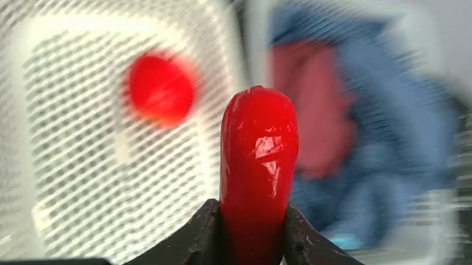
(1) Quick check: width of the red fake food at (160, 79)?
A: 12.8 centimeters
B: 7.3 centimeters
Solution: B
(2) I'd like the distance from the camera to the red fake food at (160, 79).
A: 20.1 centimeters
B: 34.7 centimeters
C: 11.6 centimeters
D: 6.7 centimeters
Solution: B
